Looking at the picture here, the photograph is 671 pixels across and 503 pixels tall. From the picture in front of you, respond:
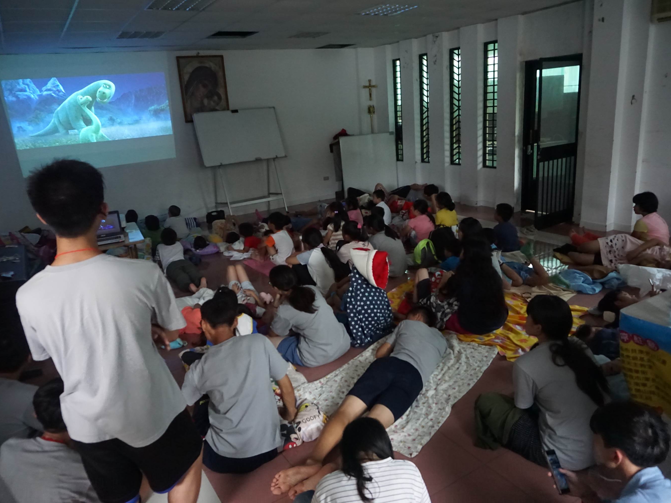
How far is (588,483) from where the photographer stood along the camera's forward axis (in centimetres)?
186

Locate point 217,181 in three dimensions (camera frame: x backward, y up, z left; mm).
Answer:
(-7565, 1150, 1929)

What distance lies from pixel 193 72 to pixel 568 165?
17.8 ft

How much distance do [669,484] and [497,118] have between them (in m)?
5.83

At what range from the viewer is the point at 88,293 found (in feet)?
3.79

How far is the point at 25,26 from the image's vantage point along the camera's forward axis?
4.40 m

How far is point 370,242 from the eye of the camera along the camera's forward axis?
4.21 meters

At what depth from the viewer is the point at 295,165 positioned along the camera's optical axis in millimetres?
8180

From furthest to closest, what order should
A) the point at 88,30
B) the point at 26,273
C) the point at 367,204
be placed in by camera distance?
the point at 367,204 > the point at 88,30 > the point at 26,273

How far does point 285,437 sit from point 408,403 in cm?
63

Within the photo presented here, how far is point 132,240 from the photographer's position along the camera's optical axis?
14.9ft

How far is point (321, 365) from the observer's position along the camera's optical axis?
3040 mm

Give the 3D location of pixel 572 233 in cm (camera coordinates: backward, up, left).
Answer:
(-447, 17, -224)

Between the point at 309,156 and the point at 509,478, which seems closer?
the point at 509,478

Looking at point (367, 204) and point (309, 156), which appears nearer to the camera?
point (367, 204)

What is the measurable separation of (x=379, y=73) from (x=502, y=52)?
2.71 metres

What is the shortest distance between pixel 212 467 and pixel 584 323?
2479 mm

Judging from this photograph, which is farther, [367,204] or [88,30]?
[367,204]

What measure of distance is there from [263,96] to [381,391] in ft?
21.0

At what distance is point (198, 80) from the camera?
705 centimetres

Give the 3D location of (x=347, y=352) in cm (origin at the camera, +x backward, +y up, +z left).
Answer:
(-317, -69, -8)

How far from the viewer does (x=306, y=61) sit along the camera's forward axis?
793cm

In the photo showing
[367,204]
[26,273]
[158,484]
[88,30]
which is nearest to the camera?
[158,484]
